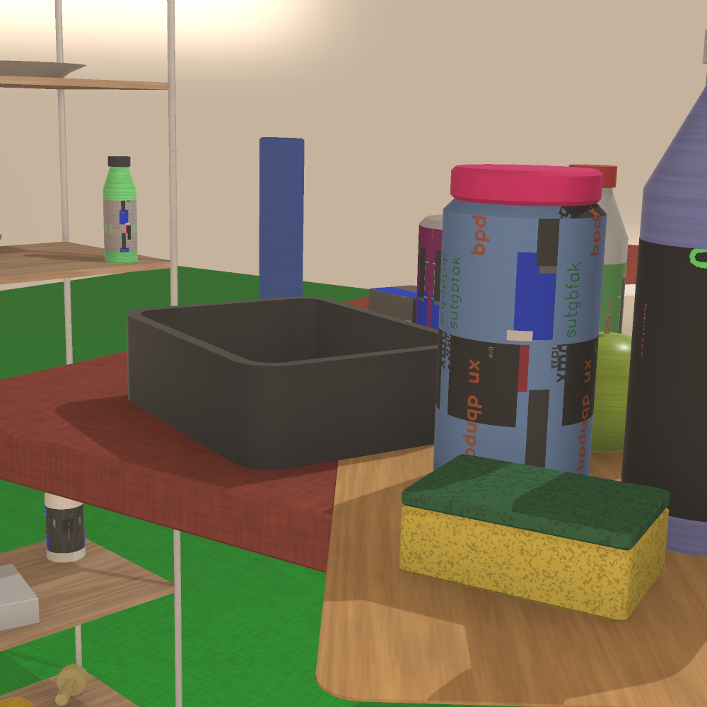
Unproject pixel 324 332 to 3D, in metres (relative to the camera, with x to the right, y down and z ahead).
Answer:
(-0.020, -0.014, 0.755)

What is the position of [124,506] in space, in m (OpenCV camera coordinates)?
(-0.118, 0.079, 0.581)

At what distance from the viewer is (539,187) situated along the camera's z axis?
0.489m

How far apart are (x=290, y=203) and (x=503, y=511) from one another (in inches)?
86.43

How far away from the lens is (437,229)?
0.719 meters

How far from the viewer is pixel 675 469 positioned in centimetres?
46.5

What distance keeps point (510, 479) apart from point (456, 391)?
0.078 meters

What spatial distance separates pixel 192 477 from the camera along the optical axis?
1.823ft

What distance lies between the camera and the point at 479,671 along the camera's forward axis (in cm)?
36.6

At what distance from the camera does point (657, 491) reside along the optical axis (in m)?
0.441

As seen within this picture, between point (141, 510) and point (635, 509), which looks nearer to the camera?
point (635, 509)

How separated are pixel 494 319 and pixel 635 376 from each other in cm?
6.6

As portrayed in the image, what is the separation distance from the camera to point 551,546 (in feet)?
1.343

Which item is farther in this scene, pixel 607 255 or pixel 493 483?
pixel 607 255

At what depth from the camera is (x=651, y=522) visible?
41.8 cm

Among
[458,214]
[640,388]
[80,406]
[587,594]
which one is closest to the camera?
[587,594]

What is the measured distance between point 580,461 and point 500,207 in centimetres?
12.6
